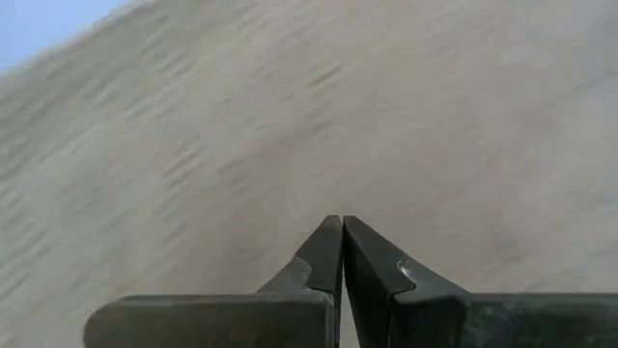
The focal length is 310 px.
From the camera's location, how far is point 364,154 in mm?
147

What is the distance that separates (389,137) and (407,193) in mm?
28

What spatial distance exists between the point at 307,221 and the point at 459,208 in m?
0.070

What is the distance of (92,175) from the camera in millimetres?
137

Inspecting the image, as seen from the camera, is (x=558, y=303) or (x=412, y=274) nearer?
(x=558, y=303)

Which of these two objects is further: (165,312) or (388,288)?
(388,288)

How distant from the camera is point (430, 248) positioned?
0.455ft

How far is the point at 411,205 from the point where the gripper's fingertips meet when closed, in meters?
0.049

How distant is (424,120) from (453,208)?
4.4 centimetres

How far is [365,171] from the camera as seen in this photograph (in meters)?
0.145

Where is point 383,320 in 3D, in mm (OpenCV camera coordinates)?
(15, 29, 63)

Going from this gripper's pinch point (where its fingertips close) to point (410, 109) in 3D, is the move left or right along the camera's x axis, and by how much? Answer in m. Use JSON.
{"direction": "right", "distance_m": 0.039}

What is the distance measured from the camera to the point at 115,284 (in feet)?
0.418

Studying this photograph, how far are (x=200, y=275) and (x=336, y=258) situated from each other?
0.263ft

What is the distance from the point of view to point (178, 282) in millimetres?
129

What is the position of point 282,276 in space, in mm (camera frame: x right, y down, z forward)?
(-6, 21, 65)

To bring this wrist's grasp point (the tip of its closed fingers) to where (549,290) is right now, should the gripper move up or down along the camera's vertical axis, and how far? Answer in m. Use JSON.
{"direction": "down", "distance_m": 0.031}

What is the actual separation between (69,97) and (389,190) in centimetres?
15.6

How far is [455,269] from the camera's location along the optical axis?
5.40 inches

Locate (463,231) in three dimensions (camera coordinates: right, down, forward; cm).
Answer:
(6.9, 2.5, 14.1)

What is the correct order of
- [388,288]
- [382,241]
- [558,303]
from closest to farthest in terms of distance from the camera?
[558,303] → [388,288] → [382,241]

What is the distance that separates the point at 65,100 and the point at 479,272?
8.07 inches

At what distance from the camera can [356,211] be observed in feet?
0.460

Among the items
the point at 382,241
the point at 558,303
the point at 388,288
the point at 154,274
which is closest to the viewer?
the point at 558,303

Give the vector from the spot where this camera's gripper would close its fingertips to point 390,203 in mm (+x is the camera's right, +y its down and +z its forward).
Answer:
(26, -7, 33)

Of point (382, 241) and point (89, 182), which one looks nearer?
point (382, 241)

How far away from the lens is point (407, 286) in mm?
60
